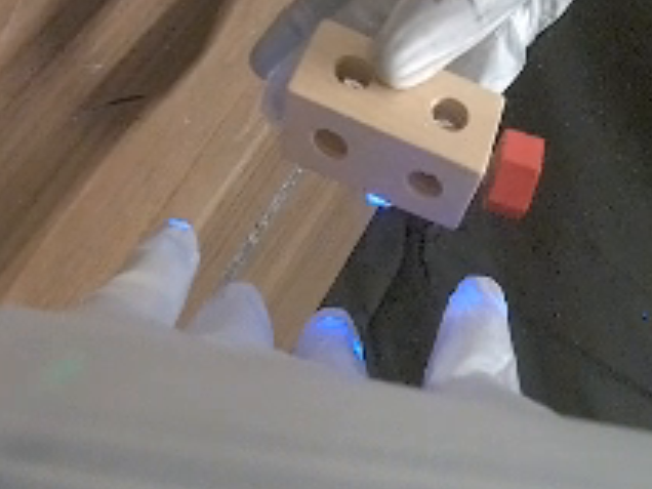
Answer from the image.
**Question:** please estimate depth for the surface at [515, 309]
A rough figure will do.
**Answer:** 28in

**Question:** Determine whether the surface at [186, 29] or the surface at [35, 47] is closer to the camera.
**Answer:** the surface at [35, 47]

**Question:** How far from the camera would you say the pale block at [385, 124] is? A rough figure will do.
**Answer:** 8in

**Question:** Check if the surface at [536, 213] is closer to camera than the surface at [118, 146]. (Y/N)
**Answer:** N

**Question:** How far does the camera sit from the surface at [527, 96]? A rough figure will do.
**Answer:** 32in

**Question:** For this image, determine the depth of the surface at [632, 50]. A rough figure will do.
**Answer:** 33in

